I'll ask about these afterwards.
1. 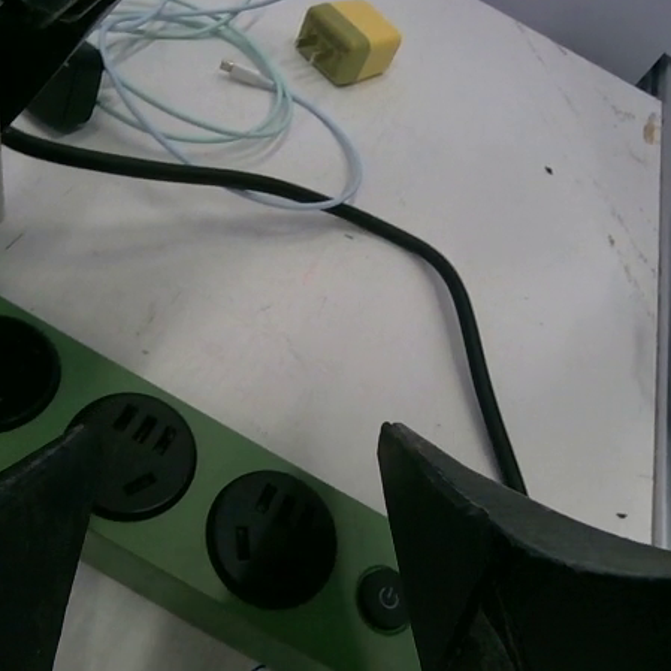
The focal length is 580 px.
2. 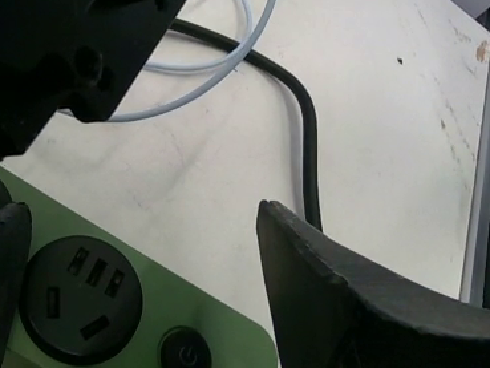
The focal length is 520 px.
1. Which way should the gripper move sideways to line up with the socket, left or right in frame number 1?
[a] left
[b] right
a
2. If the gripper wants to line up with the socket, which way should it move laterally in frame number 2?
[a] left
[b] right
a
